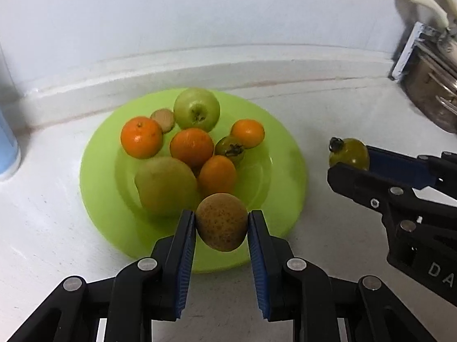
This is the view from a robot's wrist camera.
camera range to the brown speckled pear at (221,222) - 11.1 centimeters
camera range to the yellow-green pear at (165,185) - 18.5 centimeters
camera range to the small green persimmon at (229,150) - 23.9 centimeters
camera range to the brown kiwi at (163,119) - 26.1 centimeters
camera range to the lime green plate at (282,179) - 24.3 centimeters
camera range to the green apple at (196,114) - 25.6 centimeters
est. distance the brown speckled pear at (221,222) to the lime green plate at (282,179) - 14.5 centimeters
